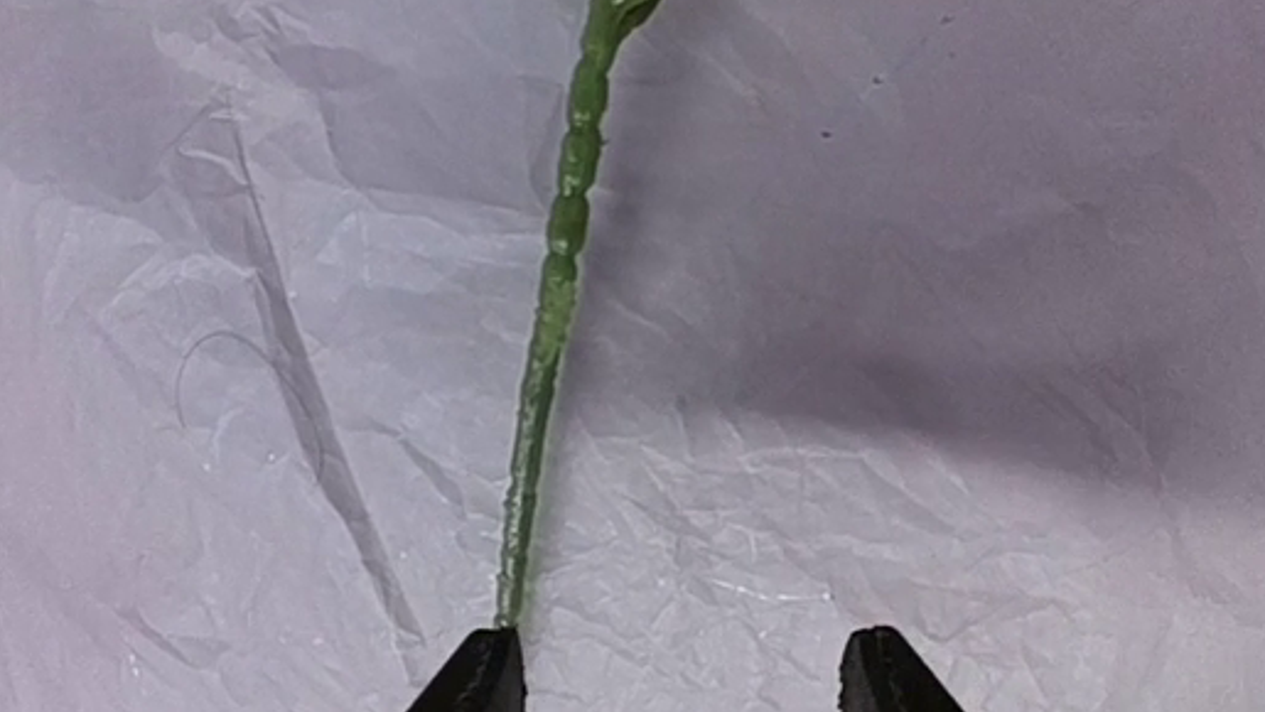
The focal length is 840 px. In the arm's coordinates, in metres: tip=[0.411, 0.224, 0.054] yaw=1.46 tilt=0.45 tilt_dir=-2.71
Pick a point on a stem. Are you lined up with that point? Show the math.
Stem: pixel (612, 13)
Where the gripper would land: (741, 547)
Gap right in the picture ≈ -0.015 m
Gap up in the picture ≈ 0.083 m
Picture right, in the arm's axes = (cos(yaw), sin(yaw)) = (cos(1.46), sin(1.46)) = (0.111, 0.994)
Picture up, in the arm's axes = (-sin(yaw), cos(yaw)) = (-0.994, 0.111)
Move = gap right × picture right + gap up × picture up = -0.015 × (0.111, 0.994) + 0.083 × (-0.994, 0.111) = (-0.084, -0.006) m
Target = tip + move = (0.411, 0.224) + (-0.084, -0.006) = (0.327, 0.218) m
Distance to move = √((-0.084)² + (-0.006)²) = 0.084 m
Lined up (within 0.02 m)? 0.084 ≥ 0.02, so no
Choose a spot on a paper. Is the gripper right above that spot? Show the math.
Paper: pixel (1032, 325)
Where the gripper would land: (741, 547)
Gap right in the picture ≈ 0.043 m
Gap up in the picture ≈ 0.038 m
Picture right, in the arm's axes = (cos(yaw), sin(yaw)) = (cos(1.46), sin(1.46)) = (0.111, 0.994)
Picture up, in the arm's axes = (-sin(yaw), cos(yaw)) = (-0.994, 0.111)
Move = gap right × picture right + gap up × picture up = 0.043 × (0.111, 0.994) + 0.038 × (-0.994, 0.111) = (-0.033, 0.047) m
Target = tip + move = (0.411, 0.224) + (-0.033, 0.047) = (0.378, 0.271) m
Distance to move = √((-0.033)² + 0.047²) = 0.057 m
Lined up (within 0.02 m)? 0.057 ≥ 0.02, so no
